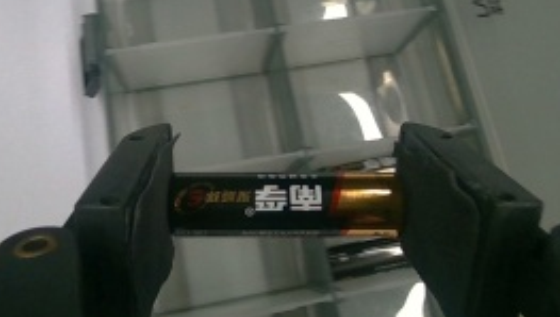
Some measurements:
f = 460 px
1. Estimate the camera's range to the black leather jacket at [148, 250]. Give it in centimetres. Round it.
No black leather jacket in this image.
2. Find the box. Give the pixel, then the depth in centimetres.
[265, 64], 20 centimetres
